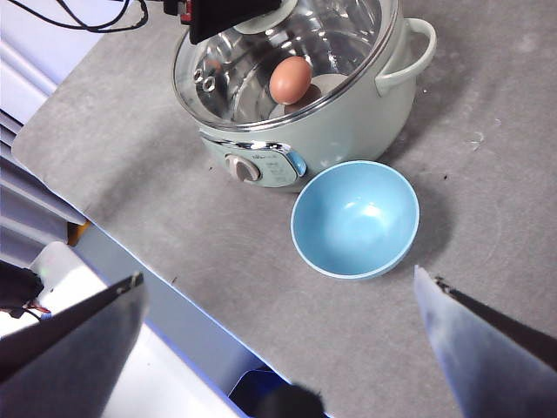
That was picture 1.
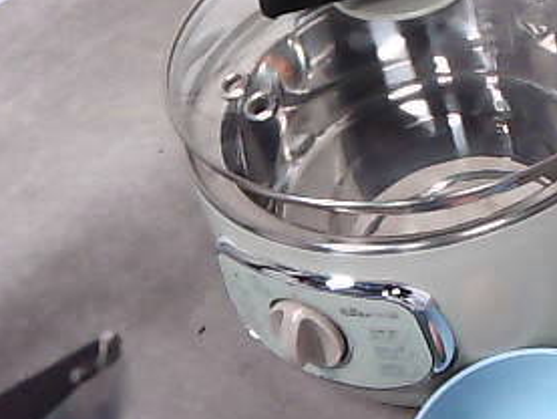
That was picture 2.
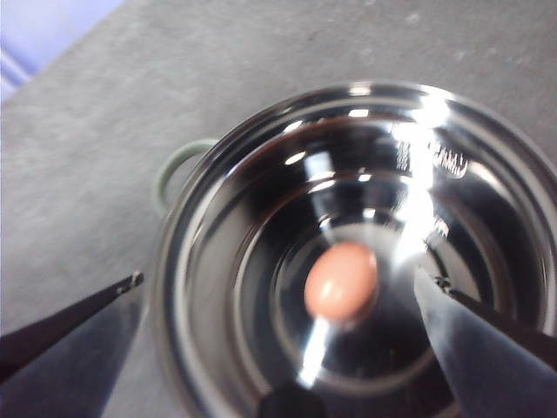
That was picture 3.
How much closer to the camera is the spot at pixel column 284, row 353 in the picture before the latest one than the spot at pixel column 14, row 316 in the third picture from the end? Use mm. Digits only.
136
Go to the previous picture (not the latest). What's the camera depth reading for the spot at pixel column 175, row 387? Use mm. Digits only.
516
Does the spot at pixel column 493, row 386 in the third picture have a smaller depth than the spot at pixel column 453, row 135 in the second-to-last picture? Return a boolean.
True
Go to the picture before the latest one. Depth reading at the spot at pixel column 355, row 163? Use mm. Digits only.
515
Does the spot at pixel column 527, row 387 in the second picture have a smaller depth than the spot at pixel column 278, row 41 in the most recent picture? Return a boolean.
True
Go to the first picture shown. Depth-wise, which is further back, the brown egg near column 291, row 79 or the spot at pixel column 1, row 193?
spot at pixel column 1, row 193
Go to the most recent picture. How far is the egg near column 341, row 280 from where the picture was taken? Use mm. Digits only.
255
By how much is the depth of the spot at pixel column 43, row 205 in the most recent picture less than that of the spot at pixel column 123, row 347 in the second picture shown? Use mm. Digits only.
82
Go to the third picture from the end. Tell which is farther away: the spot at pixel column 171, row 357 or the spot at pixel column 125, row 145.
spot at pixel column 125, row 145
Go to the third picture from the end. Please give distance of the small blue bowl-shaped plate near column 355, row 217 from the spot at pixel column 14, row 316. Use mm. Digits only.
488
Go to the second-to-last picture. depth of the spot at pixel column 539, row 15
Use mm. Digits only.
453
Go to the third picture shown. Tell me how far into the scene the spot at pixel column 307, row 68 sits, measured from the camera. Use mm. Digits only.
468
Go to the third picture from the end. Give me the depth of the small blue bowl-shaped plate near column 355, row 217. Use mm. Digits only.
414
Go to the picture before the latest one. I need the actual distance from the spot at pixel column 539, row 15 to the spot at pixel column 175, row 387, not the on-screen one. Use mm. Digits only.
282
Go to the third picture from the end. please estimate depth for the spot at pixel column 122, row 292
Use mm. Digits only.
111
